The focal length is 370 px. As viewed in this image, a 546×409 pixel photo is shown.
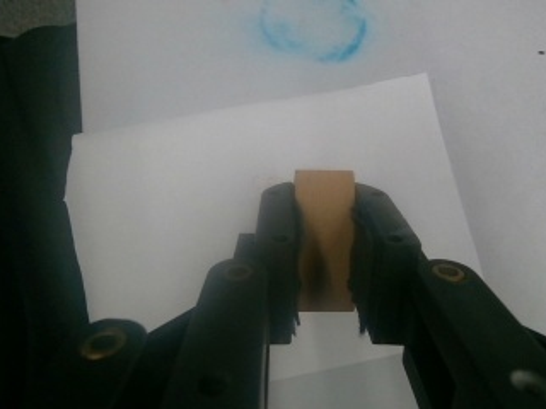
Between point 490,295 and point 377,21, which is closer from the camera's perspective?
point 490,295

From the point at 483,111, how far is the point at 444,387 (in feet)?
0.447

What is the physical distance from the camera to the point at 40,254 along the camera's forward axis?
0.149m

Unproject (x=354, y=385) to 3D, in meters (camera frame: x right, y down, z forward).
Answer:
(0.030, 0.067, 0.135)

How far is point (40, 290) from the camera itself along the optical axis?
0.481ft

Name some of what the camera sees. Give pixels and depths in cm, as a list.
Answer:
- small tan wooden block [323,224]: 9.9 cm

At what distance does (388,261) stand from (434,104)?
110 mm

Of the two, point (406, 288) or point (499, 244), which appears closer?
point (406, 288)

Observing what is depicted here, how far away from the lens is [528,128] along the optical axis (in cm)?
15.5

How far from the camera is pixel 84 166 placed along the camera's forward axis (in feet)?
0.510

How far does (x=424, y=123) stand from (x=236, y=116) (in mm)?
80

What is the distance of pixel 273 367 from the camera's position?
13.7 centimetres

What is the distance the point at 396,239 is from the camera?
77mm

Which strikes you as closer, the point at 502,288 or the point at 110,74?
the point at 502,288

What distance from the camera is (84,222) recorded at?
5.94 inches

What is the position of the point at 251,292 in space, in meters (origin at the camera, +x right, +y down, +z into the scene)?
(-0.004, 0.016, 0.068)

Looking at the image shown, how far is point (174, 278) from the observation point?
0.475ft

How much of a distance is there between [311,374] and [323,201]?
7.3 centimetres
